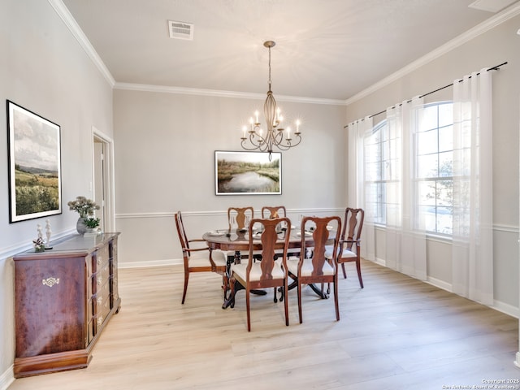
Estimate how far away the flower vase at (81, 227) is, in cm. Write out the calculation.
Edge pixels: (79, 217), (82, 234)
Physical size ≈ 17.0 cm
Size in the image = √((82 - 79)² + (234 - 217)²) = 17 px
Focal length ≈ 280 px
Depth = focal length · physical size / size in the image = 280 · 17.0 / 17 = 280.0 cm
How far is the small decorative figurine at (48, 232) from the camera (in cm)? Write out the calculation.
Edge pixels: (48, 219), (48, 249)
Physical size ≈ 21.5 cm
Size in the image = 249 - 219 = 30 px
Depth = focal length · physical size / size in the image = 280 · 21.5 / 30 = 200.7 cm
